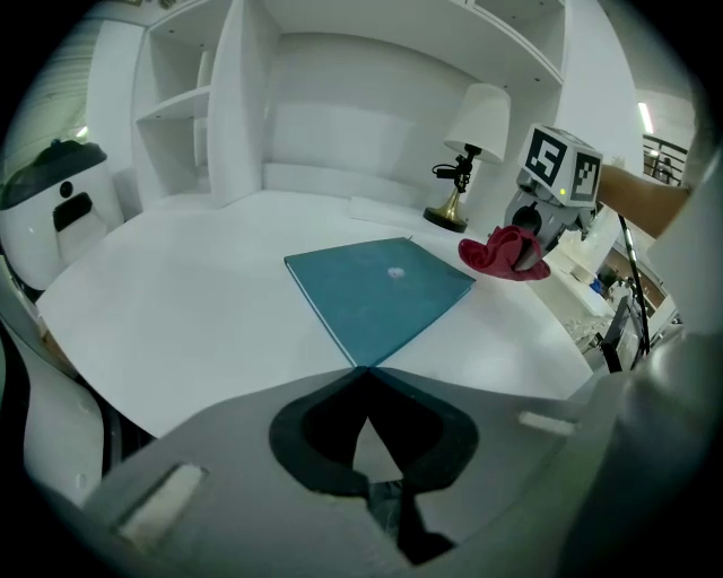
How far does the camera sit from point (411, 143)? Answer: 16.7 in
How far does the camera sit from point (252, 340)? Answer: 4.4 in
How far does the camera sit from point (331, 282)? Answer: 6.7 in
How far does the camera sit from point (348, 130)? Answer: 15.5 in
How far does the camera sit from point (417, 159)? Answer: 18.0 in
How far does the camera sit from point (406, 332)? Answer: 5.5 in
